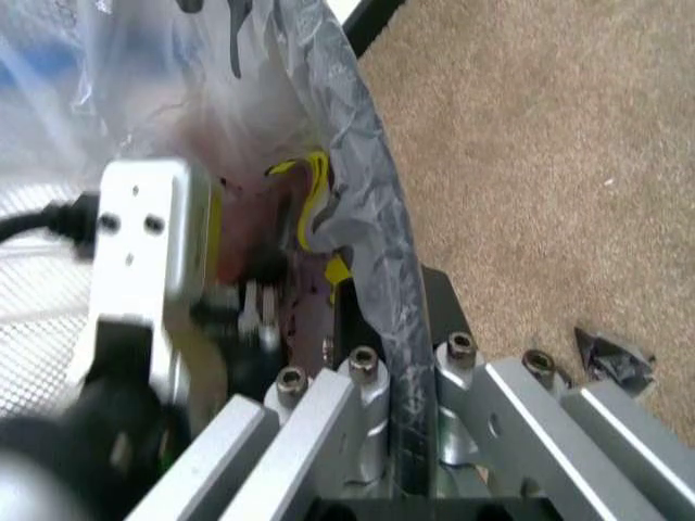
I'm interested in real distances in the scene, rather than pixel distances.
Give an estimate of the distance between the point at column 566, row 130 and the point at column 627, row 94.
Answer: about 2.2 inches
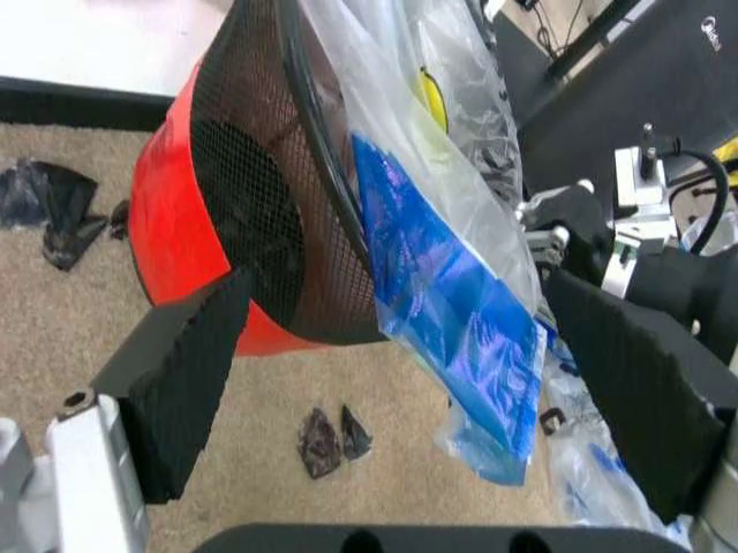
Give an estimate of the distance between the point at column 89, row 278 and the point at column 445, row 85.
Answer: about 16.7 inches
